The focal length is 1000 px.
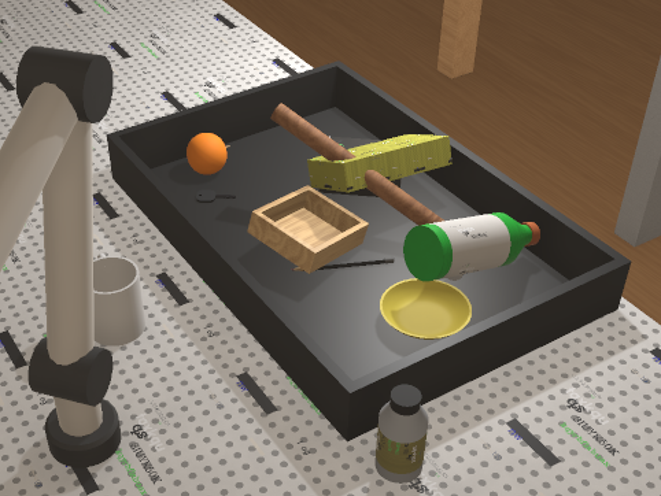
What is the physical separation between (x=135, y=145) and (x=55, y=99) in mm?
594

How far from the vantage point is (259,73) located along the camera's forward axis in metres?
1.71

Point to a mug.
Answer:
(117, 307)

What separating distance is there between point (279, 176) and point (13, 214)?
70.1cm

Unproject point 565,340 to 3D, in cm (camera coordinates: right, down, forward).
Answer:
(27.6, 11.0, 119.7)

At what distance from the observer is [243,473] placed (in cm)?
102.2

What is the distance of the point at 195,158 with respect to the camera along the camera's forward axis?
1419 millimetres

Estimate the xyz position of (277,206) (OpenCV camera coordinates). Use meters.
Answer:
(-0.069, -0.055, 1.300)

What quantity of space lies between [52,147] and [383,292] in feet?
1.78

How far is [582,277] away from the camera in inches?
46.16

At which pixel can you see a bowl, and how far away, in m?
(425, 308), 1.225 m

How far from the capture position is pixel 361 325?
1204 mm

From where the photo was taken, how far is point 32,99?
835 millimetres

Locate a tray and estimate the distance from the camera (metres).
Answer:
[307, 228], 1.324 metres

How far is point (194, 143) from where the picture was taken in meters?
1.42

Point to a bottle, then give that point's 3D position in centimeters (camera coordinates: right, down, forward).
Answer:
[466,245], at (15.8, -0.2, 118.1)

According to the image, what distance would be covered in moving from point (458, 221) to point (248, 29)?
2.601ft

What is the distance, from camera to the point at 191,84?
1.67 m
